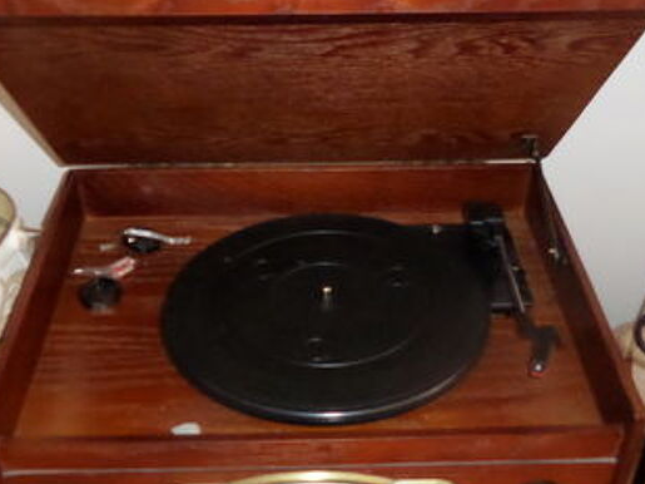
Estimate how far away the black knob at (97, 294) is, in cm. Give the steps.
Edge pixels: (78, 294), (122, 294)
True span ~ 3.9 cm
Span in pixels = 122 - 78 = 44 px
Focal length ~ 870 px
Depth = focal length * true span / span in pixels = 870 * 3.9 / 44 = 77.1 cm
